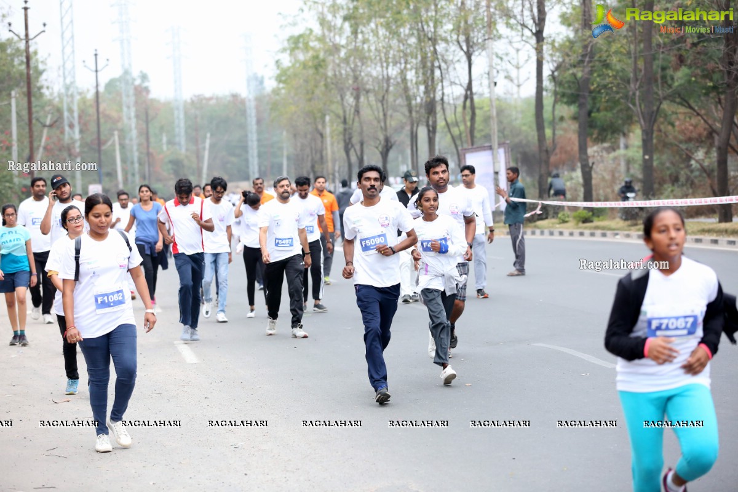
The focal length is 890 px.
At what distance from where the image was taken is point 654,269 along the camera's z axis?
409 centimetres

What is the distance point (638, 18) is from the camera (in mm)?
26891

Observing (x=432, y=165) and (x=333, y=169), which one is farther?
(x=333, y=169)

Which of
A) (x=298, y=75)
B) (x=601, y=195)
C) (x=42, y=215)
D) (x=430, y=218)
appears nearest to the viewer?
(x=430, y=218)

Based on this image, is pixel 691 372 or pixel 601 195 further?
pixel 601 195

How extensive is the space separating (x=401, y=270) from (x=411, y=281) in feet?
8.73

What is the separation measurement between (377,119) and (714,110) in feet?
72.4

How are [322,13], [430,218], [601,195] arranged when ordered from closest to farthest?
[430,218] < [601,195] < [322,13]

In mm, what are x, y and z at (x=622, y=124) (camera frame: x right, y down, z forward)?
(10902, -5220, 38281)

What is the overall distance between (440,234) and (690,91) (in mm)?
26248

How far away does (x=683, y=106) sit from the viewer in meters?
32.4

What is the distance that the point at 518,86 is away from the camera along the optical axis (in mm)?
51031

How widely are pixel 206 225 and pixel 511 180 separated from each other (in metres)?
6.57

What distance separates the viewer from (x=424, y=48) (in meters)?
42.9

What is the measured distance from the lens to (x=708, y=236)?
842 inches

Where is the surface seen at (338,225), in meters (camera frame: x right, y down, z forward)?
(-0.58, -0.39, 16.94)

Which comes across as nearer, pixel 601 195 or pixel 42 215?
pixel 42 215

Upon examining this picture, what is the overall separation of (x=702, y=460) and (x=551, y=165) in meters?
60.7

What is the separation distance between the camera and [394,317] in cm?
1253

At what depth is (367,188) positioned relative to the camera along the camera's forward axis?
770cm

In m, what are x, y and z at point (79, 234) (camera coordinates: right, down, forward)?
(-2.37, -0.10, 7.27)

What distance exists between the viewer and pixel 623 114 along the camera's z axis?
37.4 m

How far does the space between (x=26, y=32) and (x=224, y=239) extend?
889 inches
